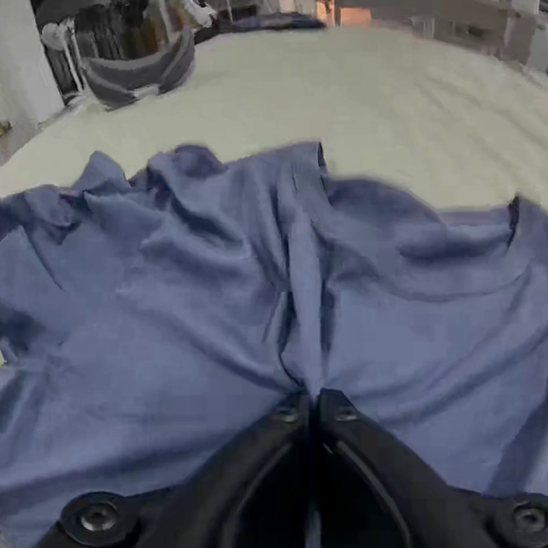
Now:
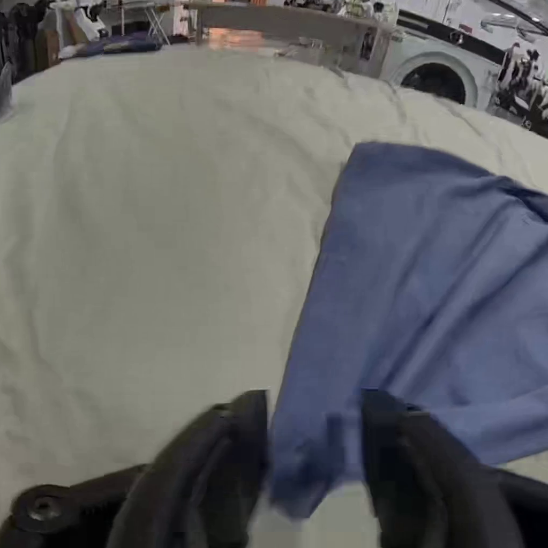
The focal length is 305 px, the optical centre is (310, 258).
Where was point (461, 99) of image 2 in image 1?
out of view
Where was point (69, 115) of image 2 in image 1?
[305, 83]
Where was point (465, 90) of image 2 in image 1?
out of view
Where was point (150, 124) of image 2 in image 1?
[429, 106]
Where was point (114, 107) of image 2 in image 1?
[360, 81]
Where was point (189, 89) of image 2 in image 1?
[422, 71]
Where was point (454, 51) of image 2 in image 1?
out of view
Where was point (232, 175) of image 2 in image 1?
out of view
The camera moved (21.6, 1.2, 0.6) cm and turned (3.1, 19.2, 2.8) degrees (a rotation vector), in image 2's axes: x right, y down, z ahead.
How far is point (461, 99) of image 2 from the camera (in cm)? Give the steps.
Same point in image 1: out of view, so can't triangulate
Depth by eye ≈ 127.7 cm
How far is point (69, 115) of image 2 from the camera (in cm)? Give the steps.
Same point in image 1: (305, 83)
Lens distortion: too large to triangulate
Depth by eye ≈ 31.5 cm
